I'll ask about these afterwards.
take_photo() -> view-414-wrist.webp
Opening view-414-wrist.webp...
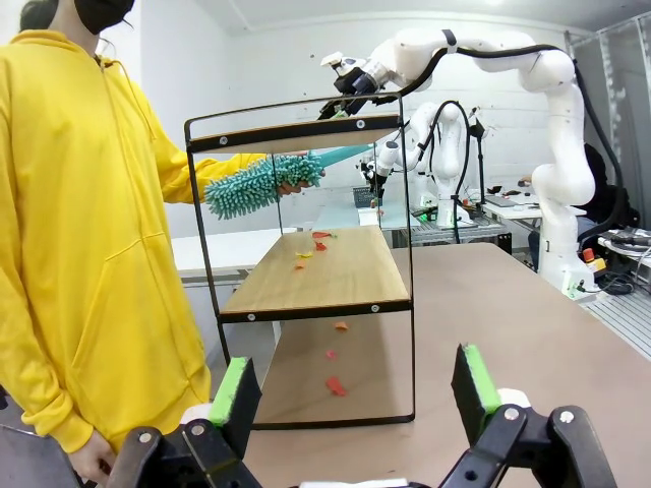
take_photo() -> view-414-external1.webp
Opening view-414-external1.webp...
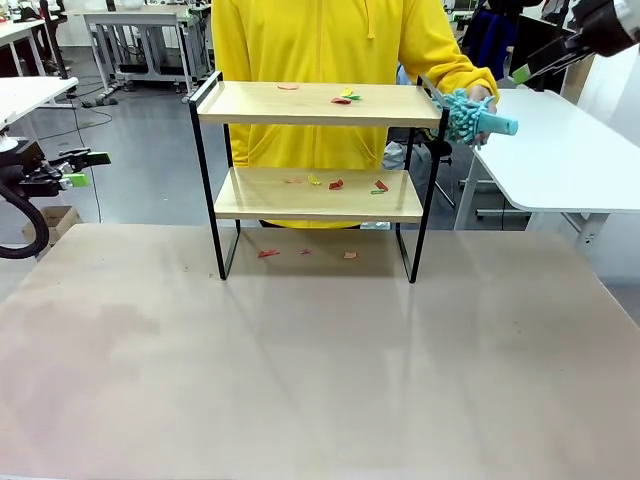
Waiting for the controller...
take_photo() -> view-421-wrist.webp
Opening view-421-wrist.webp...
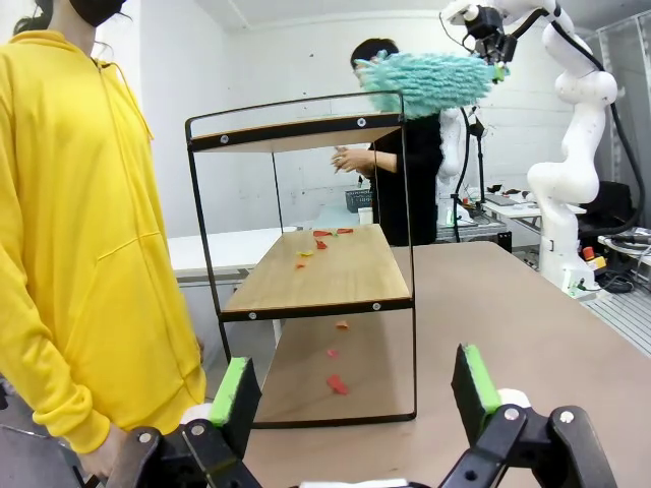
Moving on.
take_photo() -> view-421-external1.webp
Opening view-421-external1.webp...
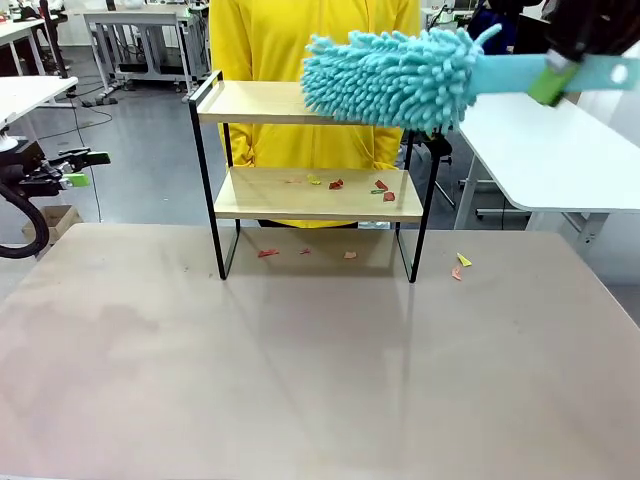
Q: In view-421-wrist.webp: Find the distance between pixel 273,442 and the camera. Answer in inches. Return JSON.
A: {"estimate_in": 15.2}
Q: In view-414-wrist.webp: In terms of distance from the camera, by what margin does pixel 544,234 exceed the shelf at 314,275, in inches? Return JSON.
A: {"estimate_in": 19.2}
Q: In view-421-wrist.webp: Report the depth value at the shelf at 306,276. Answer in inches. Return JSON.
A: {"estimate_in": 18.2}
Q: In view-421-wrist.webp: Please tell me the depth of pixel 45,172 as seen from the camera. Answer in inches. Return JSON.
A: {"estimate_in": 13.6}
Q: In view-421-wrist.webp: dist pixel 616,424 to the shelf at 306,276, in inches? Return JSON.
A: {"estimate_in": 17.3}
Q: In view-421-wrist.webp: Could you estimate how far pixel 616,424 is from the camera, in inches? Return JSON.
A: {"estimate_in": 11.8}
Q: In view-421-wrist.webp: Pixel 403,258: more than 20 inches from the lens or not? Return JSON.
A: {"estimate": true}
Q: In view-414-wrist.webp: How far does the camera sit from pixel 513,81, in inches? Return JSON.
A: {"estimate_in": 132.5}
